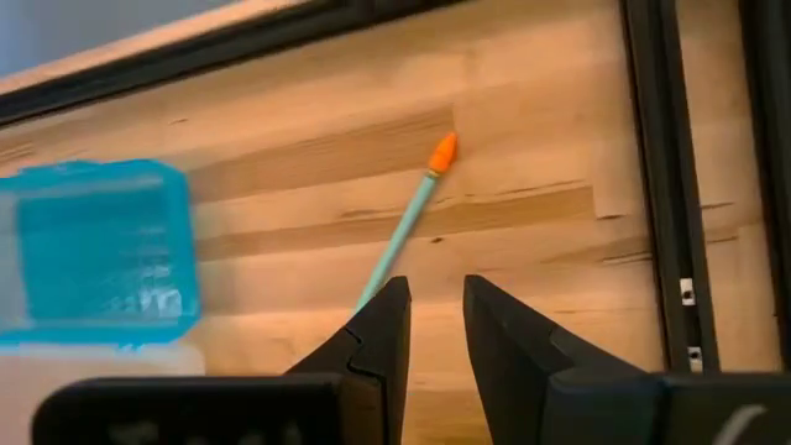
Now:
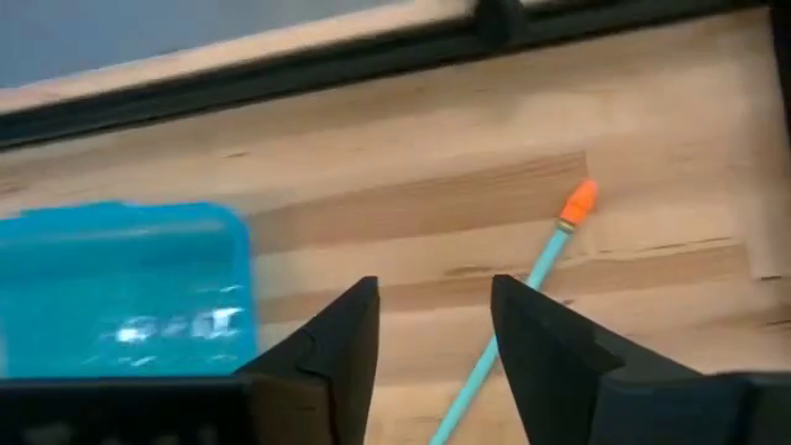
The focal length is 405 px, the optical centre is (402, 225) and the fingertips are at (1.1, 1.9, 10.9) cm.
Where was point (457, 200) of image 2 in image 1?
[348, 153]
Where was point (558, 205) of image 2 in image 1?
[428, 155]
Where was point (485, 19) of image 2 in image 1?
out of view
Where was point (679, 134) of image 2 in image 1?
[533, 87]
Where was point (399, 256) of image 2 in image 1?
[303, 203]
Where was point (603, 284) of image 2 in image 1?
[468, 225]
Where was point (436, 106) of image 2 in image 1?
[331, 72]
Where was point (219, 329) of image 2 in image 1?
[165, 269]
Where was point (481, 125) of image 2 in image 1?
[366, 87]
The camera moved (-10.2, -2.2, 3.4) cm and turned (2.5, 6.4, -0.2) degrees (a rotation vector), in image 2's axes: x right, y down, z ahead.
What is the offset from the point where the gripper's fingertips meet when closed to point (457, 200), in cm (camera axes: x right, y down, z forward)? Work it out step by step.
Match in image 1: (348, 153)
Lens distortion: small
Corrected for the turn = (348, 153) rotated by (-2.5, -6.4, 0.2) degrees = (302, 170)
Parallax in x = 302 - 457 = -155 px
Pixels from centre = 302 - 402 = -100 px
Depth = (focal length * move right - pixels from centre * move ahead) / parallax = (405 * (-10.2) - (-100) * 3.4) / (-155) = (-4131 - (-340)) / (-155) = -3791 / (-155) = 24.5 cm
Right of the camera = (x - centre x) * depth / focal length = (457 - 402) * 24.5 / 405 = 3.3 cm
Down from the camera = (y - centre y) * depth / focal length = (200 - 225) * 24.5 / 405 = -1.5 cm
From the fingertips = (right, down, depth) - fingertips = (3.3, -1.5, 24.5) - (1.1, 1.9, 10.9) = (2.2, -3.4, 13.6) cm
Would closing now pinch that exact spot? no
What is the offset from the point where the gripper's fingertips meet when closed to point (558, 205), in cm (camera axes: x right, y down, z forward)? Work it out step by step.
Match in image 1: (428, 155)
Lens distortion: small
Corrected for the turn = (428, 155) rotated by (-2.5, -6.4, 0.2) degrees = (383, 173)
Parallax in x = 383 - 558 = -175 px
Pixels from centre = 383 - 402 = -19 px
Depth = (focal length * move right - pixels from centre * move ahead) / parallax = (405 * (-10.2) - (-19) * 3.4) / (-175) = (-4131 - (-64.6)) / (-175) = -4066.4 / (-175) = 23.2 cm
Right of the camera = (x - centre x) * depth / focal length = (558 - 402) * 23.2 / 405 = 8.9 cm
Down from the camera = (y - centre y) * depth / focal length = (205 - 225) * 23.2 / 405 = -1.1 cm
From the fingertips = (right, down, depth) - fingertips = (8.9, -1.1, 23.2) - (1.1, 1.9, 10.9) = (7.8, -3.0, 12.3) cm
Would closing now pinch that exact spot? no
